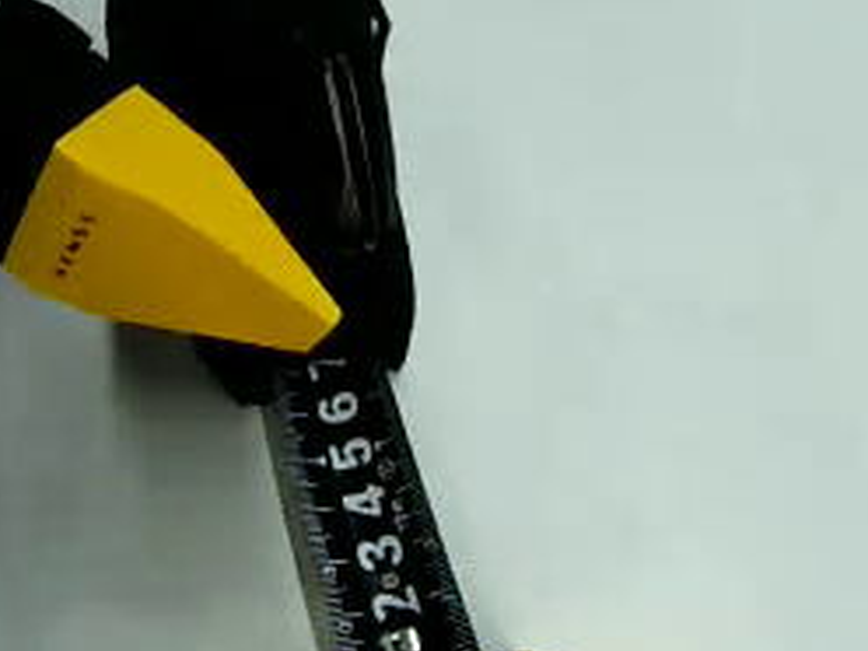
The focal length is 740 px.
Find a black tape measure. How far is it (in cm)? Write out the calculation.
Pixel: (362, 523)
Edge pixels: (303, 563), (432, 519)
Size in pixels = sqrt((432 - 303)^2 + (563 - 519)^2) = 136 px
Real size ≈ 2.3 cm
Depth = focal length * real size / size in pixels = 740 * 2.3 / 136 = 12.5 cm
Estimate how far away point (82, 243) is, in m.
0.098
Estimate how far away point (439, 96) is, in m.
0.208
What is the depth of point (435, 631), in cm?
11.1
